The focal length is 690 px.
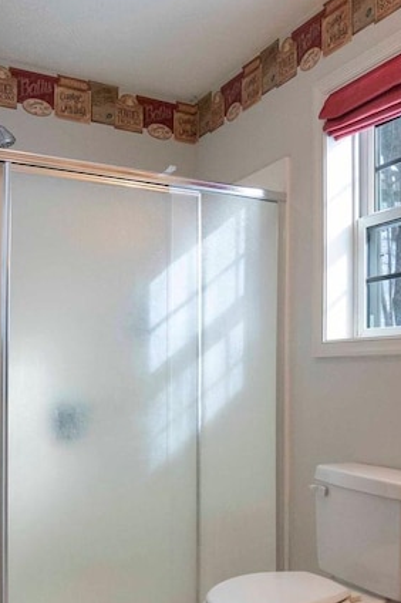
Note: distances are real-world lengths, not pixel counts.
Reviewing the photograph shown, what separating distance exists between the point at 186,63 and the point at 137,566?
2.16 meters

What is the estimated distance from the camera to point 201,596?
2571 millimetres

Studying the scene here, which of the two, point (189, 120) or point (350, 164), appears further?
point (189, 120)

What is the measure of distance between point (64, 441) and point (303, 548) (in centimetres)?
100

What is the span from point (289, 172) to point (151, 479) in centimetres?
132

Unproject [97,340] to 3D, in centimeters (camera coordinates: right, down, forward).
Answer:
(-36, 14, 247)

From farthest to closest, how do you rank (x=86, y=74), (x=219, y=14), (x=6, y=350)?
1. (x=86, y=74)
2. (x=219, y=14)
3. (x=6, y=350)

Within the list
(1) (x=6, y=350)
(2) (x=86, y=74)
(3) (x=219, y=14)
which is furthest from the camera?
(2) (x=86, y=74)

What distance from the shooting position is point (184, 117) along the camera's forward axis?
11.8 feet

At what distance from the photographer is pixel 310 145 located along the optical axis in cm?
268

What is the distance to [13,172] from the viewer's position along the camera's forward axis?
236 centimetres

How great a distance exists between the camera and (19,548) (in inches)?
89.7

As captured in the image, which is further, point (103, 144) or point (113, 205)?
point (103, 144)

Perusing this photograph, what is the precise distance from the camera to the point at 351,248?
257cm

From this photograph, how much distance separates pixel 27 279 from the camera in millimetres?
2370

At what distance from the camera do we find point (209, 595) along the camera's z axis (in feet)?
6.21

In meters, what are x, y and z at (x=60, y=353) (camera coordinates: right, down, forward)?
(-0.47, 0.18, 2.40)

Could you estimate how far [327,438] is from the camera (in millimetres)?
2492

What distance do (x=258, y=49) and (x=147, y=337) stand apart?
54.5 inches

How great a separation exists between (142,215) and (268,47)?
3.27 feet

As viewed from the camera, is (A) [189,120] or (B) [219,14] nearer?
(B) [219,14]

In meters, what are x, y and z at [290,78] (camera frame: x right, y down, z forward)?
(0.37, -0.89, 2.83)

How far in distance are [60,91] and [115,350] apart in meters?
1.48
